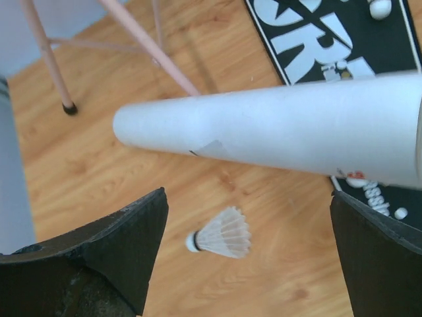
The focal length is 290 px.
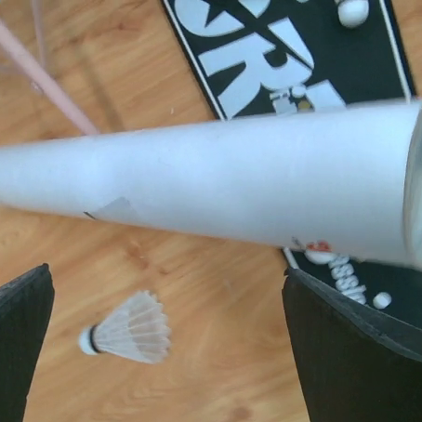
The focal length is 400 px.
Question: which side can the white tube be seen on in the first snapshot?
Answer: right

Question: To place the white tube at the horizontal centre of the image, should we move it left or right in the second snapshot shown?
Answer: left

